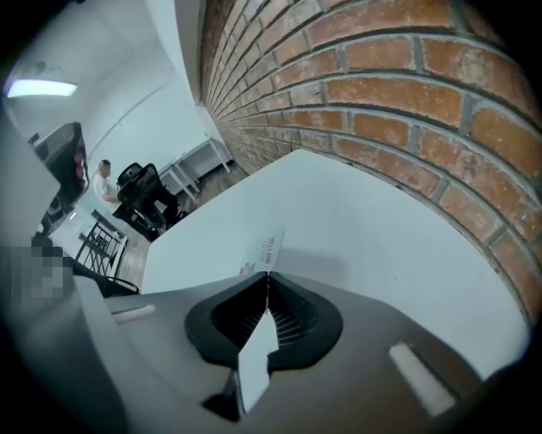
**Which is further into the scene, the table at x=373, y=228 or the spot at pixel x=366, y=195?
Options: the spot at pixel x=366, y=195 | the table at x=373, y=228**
the spot at pixel x=366, y=195

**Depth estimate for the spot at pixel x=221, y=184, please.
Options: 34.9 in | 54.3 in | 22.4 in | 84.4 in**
84.4 in

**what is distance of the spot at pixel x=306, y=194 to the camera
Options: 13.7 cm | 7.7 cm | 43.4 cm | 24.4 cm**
24.4 cm

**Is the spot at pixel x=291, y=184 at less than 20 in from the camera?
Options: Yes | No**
Yes

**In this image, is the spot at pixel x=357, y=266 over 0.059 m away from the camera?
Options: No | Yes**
Yes

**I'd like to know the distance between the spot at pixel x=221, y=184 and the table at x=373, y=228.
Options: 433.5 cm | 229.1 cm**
229.1 cm

